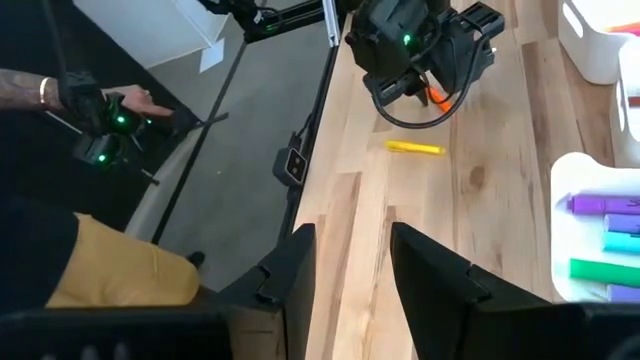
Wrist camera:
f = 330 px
### How far must the fingertips go to be at the purple marker located at (585, 204)?
0.319 m

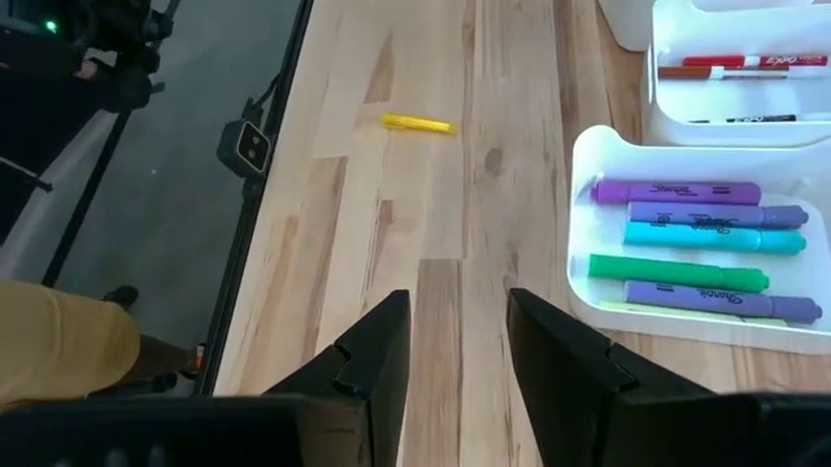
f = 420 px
### How far must the fingertips go to be at the red marker located at (710, 60)?
0.408 m

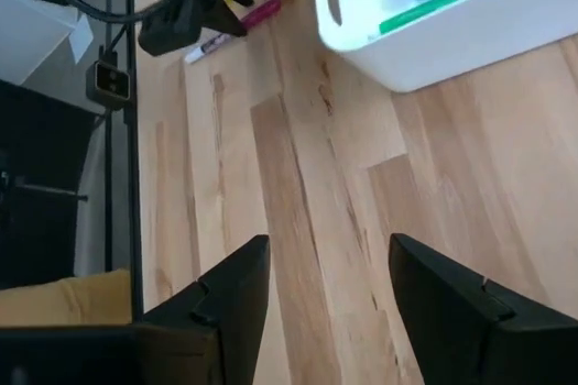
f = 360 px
### How far must the fingertips go to be at the purple marker?
0.315 m

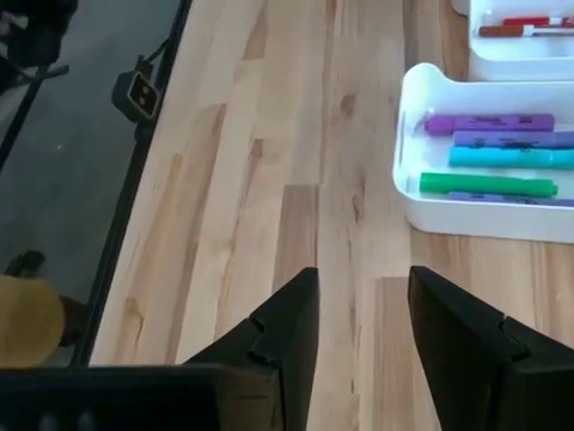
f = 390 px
### How far must the fingertips go to be at the purple marker located at (480, 139)?
0.307 m

